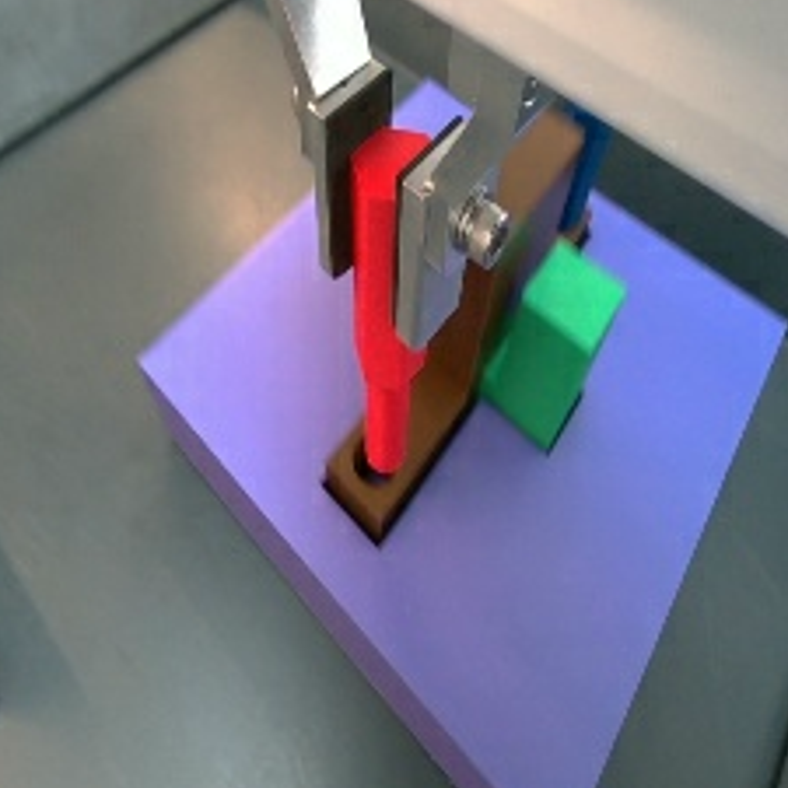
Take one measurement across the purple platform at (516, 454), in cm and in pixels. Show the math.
Real size ≈ 24.3 cm
Opposite edges: (319, 618), (723, 283)
Size in pixels = √((723 - 319)² + (618 - 283)²) = 525 px
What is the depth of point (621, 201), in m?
0.377
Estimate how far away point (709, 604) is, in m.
0.268
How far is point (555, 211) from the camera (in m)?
0.219
